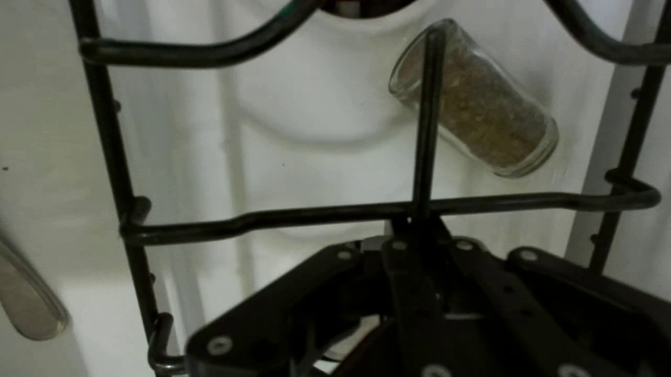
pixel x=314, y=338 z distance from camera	0.11 metres
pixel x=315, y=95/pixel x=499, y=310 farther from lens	pixel x=315, y=95
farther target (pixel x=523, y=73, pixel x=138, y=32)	pixel x=523, y=73
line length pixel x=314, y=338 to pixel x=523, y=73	0.19 metres
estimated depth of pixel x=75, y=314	0.19 metres
